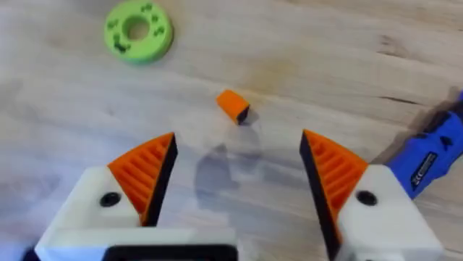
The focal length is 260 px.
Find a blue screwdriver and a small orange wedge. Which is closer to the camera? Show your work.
Blue screwdriver: at (432, 151), depth ≈ 30.9 cm
Small orange wedge: at (233, 105), depth ≈ 27.6 cm
Depths: 27.6 < 30.9
Answer: small orange wedge
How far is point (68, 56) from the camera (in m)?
0.371
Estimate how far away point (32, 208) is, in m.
0.350
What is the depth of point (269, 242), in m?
0.342
